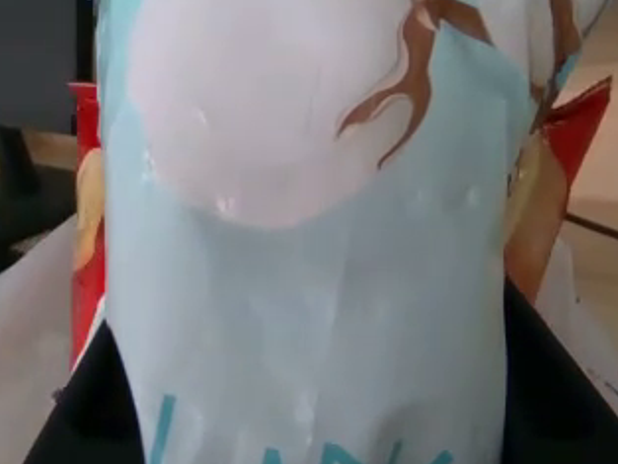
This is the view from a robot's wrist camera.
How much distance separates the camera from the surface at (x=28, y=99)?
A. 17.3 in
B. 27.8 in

A. 17.3 in

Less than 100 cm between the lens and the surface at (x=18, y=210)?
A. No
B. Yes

B. Yes

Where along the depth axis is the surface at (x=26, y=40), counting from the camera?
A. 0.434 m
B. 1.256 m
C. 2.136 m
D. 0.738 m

A. 0.434 m

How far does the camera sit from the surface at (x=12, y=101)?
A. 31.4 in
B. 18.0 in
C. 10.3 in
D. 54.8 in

B. 18.0 in

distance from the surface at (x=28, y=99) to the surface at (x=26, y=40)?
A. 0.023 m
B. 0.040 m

B. 0.040 m

